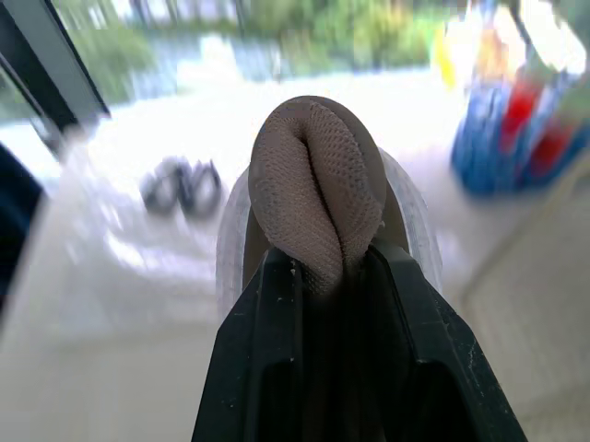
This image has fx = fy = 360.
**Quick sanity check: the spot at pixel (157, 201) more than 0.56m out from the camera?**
No.

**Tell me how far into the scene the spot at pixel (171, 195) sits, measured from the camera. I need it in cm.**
Approximately 38.6cm.

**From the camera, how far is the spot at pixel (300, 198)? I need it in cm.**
Approximately 8.0cm.

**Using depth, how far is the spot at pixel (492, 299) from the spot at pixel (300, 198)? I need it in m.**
Approximately 0.294m.

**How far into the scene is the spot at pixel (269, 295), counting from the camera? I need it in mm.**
Approximately 68mm.

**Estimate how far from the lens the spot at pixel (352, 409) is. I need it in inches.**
Approximately 3.0in.

